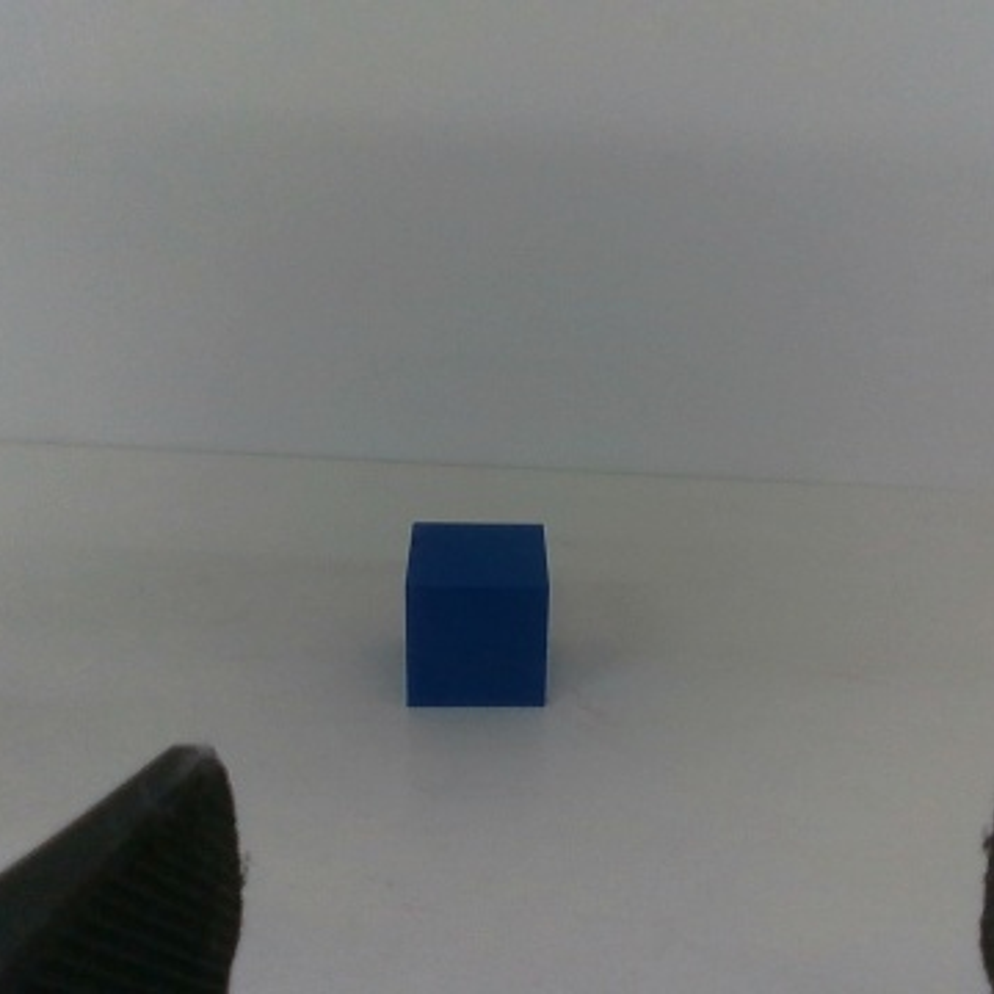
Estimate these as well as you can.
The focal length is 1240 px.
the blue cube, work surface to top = 53 millimeters.
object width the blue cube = 49 millimeters.
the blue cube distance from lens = 430 millimeters.
